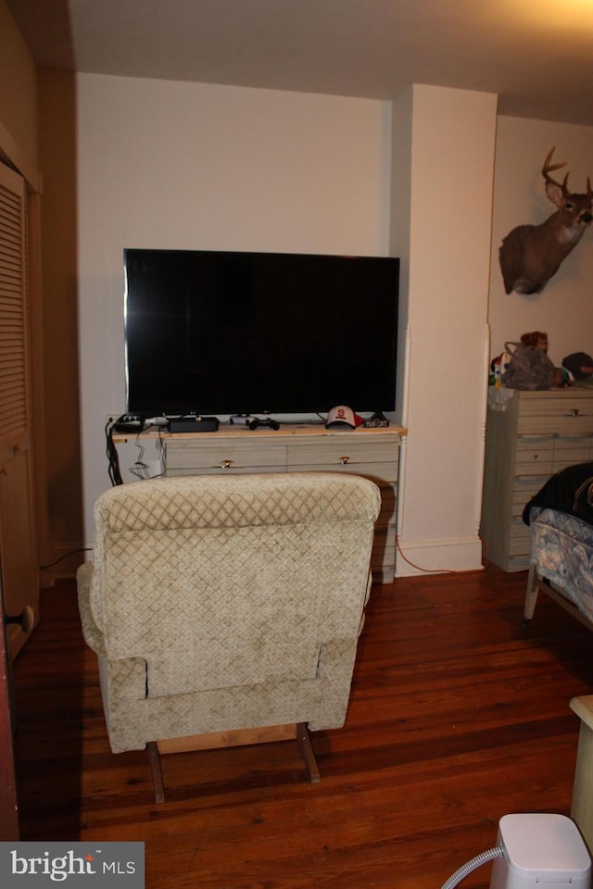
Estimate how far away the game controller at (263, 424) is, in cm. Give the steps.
Edge pixels: (245, 423), (280, 424)
True size ≈ 17.9 cm
Size in pixels = sqrt((280 - 245)^2 + (424 - 423)^2) = 35 px
Focal length ≈ 670 px
Depth = focal length * true size / size in pixels = 670 * 17.9 / 35 = 342.7 cm
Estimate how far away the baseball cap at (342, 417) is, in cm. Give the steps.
Edge pixels: (326, 416), (364, 418)
True size ≈ 20.0 cm
Size in pixels = sqrt((364 - 326)^2 + (418 - 416)^2) = 38 px
Depth = focal length * true size / size in pixels = 670 * 20.0 / 38 = 352.6 cm
